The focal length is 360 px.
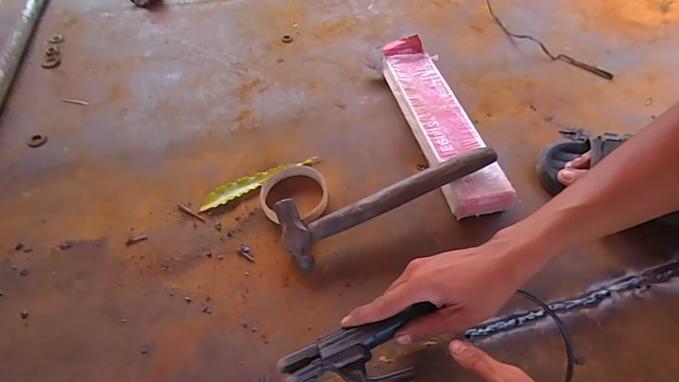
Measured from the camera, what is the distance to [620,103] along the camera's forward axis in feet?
2.052

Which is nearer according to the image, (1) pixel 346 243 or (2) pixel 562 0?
(1) pixel 346 243

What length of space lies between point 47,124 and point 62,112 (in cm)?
3.3

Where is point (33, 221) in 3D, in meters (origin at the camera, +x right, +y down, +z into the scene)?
(-0.396, 0.040, 0.471)

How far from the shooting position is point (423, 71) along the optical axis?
0.607 meters

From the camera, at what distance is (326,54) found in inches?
27.19

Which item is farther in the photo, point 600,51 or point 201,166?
point 600,51

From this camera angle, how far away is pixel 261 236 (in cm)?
47.2

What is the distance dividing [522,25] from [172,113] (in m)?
0.706

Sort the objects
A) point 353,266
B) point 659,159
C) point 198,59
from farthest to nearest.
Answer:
point 198,59
point 353,266
point 659,159

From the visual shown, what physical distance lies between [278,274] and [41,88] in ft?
1.755

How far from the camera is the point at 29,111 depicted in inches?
22.63

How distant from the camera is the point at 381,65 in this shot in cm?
63.4

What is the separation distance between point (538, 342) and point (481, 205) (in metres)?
0.165

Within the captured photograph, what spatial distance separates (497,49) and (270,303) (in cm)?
62.9

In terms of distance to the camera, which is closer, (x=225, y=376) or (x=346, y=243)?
(x=225, y=376)

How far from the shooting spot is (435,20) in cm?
75.8

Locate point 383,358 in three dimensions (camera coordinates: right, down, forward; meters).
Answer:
(0.046, 0.175, 0.380)

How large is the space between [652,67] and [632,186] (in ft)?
1.861

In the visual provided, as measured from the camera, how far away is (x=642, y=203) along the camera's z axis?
1.028ft

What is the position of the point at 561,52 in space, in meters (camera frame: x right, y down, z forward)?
(0.439, -0.272, 0.719)

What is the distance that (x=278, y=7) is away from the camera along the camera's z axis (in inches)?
30.93

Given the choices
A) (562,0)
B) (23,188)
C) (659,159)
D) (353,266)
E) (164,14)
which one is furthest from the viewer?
(562,0)
